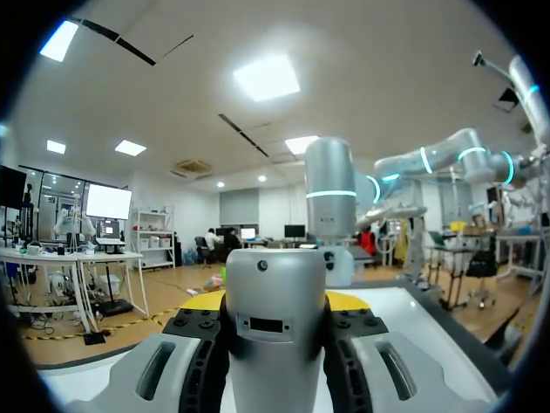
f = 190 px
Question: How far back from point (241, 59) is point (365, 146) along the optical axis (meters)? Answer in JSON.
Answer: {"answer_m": 1.83}

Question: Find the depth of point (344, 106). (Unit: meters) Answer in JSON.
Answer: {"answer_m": 2.19}

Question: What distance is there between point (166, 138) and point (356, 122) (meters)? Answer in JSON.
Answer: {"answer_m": 3.25}

